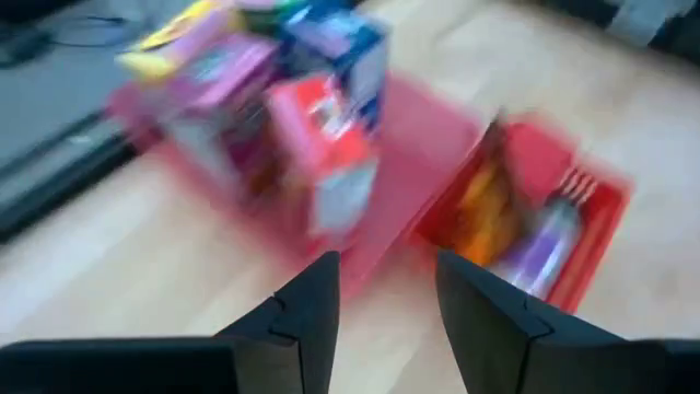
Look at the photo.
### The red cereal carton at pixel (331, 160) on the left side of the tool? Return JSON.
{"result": true}

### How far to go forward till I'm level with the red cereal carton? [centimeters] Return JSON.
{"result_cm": 7.6}

